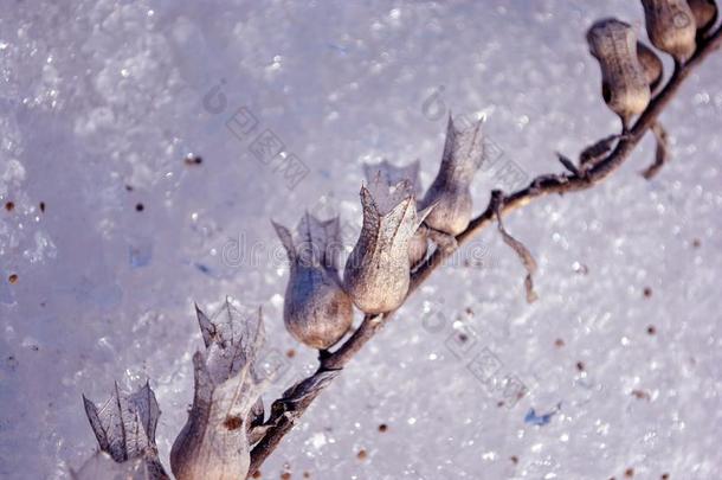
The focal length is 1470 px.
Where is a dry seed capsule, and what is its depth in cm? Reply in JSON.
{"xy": [382, 247], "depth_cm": 26.1}
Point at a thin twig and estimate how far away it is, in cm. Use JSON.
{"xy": [476, 226], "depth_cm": 28.3}
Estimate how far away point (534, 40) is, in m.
0.371
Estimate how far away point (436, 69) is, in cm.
36.7
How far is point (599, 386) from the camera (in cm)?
37.0
